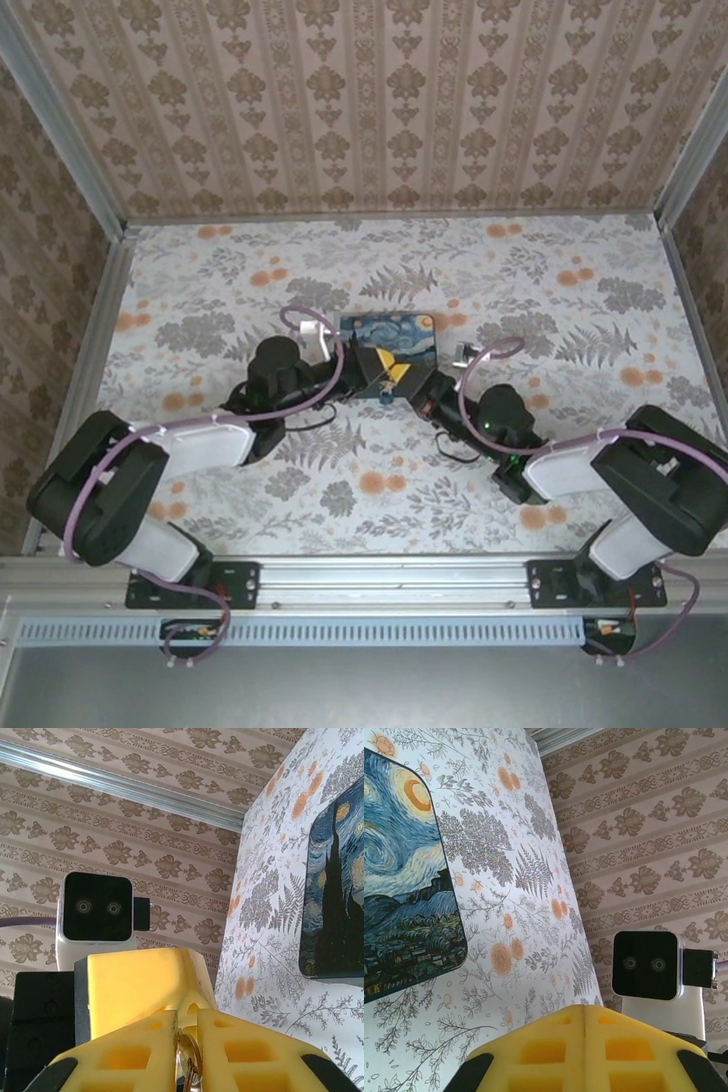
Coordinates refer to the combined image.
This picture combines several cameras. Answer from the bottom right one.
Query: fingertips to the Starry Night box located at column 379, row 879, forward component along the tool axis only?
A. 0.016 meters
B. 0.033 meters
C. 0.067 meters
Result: C
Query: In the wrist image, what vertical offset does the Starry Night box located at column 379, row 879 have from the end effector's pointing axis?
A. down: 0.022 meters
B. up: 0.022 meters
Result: B
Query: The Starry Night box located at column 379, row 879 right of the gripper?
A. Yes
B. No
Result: B
